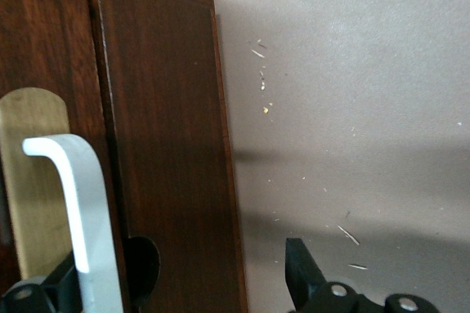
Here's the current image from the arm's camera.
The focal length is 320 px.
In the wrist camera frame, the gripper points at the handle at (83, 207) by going up.
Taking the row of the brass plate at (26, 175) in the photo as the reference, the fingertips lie below it.
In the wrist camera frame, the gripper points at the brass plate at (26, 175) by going up.
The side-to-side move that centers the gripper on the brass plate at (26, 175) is 0.065 metres to the left.
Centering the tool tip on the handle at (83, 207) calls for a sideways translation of 0.037 metres to the left.
